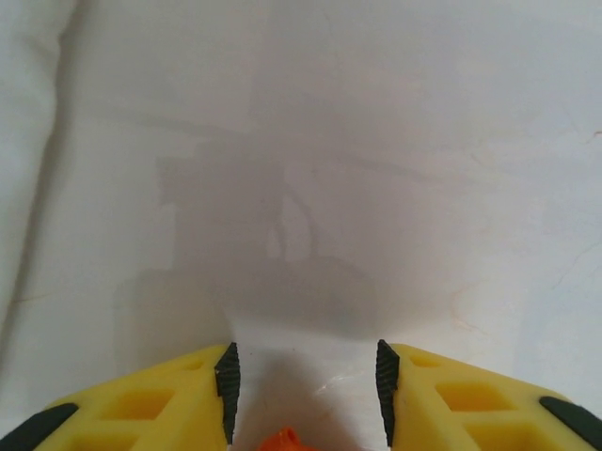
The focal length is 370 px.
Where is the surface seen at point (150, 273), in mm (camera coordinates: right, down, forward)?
(-36, 12, 88)

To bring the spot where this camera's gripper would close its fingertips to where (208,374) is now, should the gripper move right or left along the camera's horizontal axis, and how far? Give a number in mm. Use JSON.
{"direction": "left", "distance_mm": 20}

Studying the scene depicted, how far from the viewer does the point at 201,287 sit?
91mm

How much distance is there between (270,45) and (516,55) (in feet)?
0.226

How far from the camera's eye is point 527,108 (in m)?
0.104

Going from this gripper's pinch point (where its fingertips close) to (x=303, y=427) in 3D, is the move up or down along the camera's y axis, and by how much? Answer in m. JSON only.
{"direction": "down", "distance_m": 0.021}

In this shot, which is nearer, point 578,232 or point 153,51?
point 153,51

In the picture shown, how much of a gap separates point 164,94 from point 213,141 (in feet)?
0.049

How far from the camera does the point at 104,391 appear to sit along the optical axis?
68mm

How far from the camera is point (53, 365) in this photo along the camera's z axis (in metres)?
0.086

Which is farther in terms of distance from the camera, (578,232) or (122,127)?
(578,232)

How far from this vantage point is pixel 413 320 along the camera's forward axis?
104mm

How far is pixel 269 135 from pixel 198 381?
0.057m

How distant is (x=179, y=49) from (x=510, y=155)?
0.303 feet

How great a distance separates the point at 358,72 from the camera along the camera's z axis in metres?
0.093

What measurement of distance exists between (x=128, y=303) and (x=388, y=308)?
6.7 centimetres

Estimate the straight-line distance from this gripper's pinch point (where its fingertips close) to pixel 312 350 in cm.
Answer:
0.6

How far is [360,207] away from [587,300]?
0.083m

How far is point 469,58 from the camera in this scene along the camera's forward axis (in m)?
0.099

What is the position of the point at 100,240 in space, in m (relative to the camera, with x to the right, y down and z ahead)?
(-0.047, 0.003, 0.085)

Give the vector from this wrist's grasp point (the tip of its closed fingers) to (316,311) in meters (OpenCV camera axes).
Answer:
(0.002, -0.012, 0.004)

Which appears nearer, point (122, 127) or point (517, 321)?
point (122, 127)

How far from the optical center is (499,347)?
0.365 ft

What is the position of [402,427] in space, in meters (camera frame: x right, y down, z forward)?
(0.020, 0.040, 0.072)

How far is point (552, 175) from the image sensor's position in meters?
0.109
